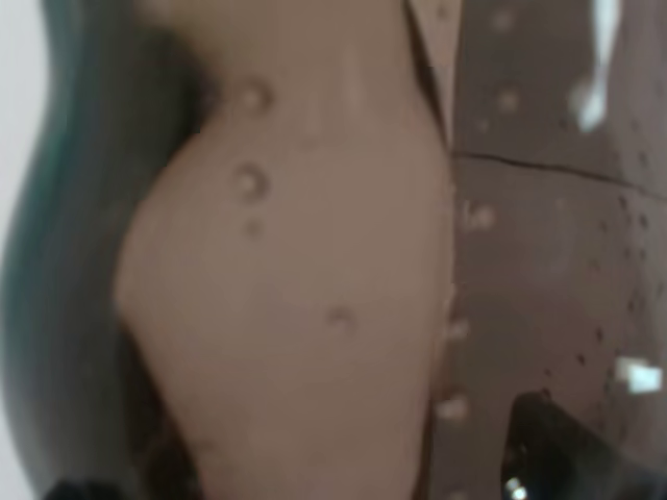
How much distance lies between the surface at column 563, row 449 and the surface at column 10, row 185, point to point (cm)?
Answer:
roughly 15.8 cm
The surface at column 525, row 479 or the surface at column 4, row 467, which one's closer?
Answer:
It's the surface at column 525, row 479.
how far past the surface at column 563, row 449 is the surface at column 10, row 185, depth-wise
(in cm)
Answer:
Approximately 8.5 cm.
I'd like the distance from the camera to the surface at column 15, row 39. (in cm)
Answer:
The camera is 17.0 cm from the surface at column 15, row 39.
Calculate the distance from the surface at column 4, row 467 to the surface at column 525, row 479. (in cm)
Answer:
About 15.6 cm, straight-line.
